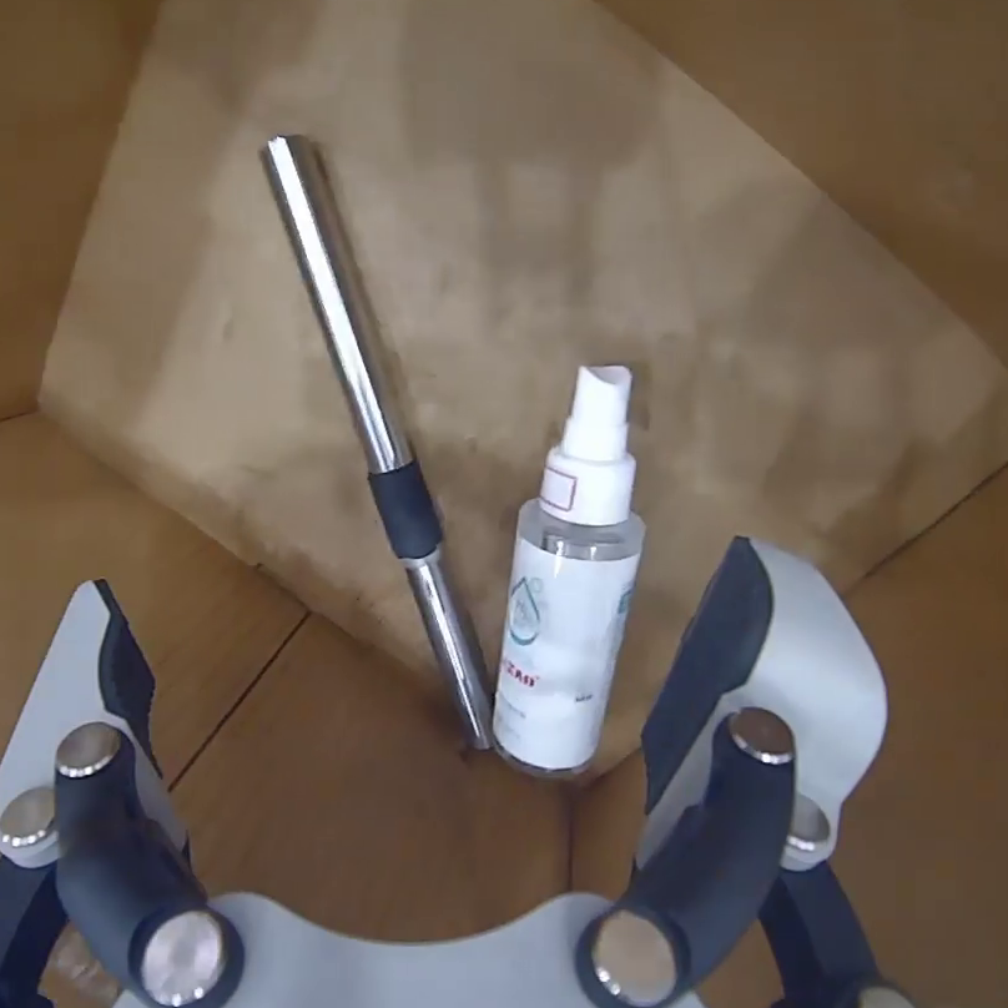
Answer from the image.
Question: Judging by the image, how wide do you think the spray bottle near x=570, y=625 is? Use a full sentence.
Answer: The real width of the spray bottle near x=570, y=625 is roughly 39mm.

